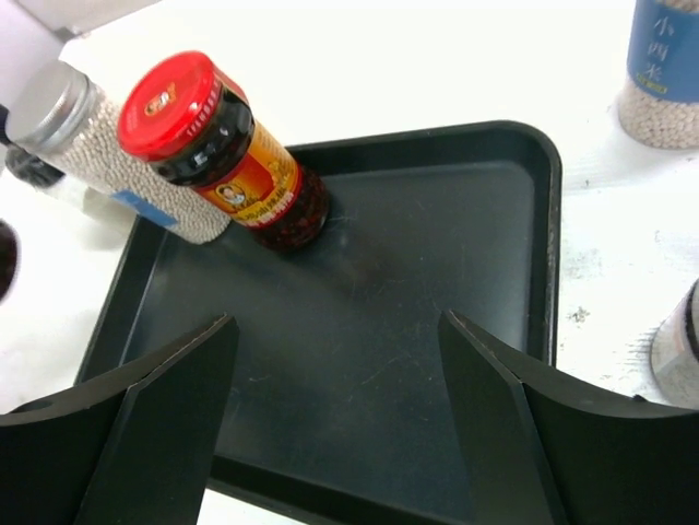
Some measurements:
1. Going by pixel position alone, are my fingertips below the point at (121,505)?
no
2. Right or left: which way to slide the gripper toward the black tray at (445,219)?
right
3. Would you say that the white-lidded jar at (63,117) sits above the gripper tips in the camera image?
yes
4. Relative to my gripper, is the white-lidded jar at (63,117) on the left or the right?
left
